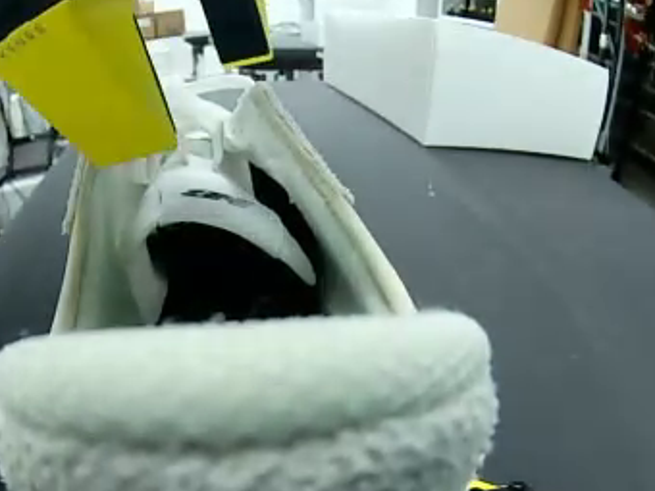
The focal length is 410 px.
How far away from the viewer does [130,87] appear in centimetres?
6.3

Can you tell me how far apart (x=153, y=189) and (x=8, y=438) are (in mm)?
93

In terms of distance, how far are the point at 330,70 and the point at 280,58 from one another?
0.905m

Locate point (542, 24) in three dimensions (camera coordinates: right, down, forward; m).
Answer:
(1.642, -1.698, 2.404)

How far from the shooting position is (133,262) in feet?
0.338

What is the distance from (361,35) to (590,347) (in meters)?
0.492

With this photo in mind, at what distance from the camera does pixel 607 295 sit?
236 mm

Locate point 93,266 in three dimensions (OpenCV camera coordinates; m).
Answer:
(-0.057, 0.004, 0.088)

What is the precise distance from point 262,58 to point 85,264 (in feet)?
0.357

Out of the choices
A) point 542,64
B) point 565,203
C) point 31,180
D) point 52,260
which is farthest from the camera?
point 31,180

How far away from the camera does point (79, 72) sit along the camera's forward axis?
0.181ft

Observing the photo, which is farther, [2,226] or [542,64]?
[2,226]

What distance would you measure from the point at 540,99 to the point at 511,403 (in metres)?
0.417

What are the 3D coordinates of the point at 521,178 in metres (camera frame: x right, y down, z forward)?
(0.205, -0.077, 0.395)

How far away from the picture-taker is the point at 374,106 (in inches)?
21.00

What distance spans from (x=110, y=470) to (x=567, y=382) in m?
0.202

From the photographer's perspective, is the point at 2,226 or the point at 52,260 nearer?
the point at 52,260

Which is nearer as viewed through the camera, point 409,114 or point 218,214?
point 218,214

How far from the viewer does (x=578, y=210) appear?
1.149 ft

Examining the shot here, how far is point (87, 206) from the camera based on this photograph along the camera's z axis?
0.296ft

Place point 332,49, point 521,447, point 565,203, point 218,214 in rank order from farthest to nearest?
1. point 332,49
2. point 565,203
3. point 521,447
4. point 218,214

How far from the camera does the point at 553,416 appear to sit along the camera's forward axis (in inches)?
5.97

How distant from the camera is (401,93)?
0.456 meters
